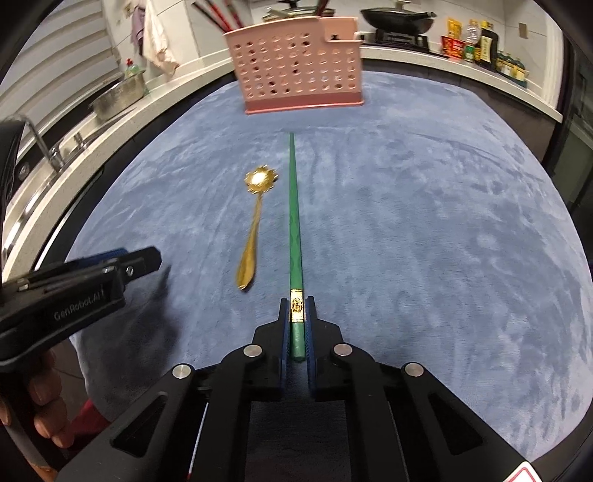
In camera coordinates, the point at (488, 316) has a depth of 10.3 cm.
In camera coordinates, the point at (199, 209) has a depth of 19.8 cm.
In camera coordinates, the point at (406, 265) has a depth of 13.6 cm.
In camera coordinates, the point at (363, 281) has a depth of 13.5 cm.
